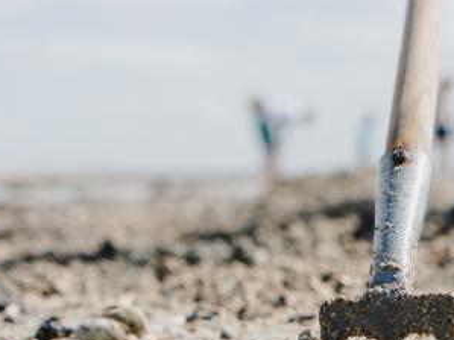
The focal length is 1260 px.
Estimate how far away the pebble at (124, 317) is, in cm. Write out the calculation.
Endpoints: (106, 307), (146, 332)
Real size ≈ 3.8 cm
Size in pixels = √((146 - 106)² + (332 - 307)²) = 47 px
Depth = focal length × real size / size in pixels = 1260 × 3.8 / 47 = 101.9 cm
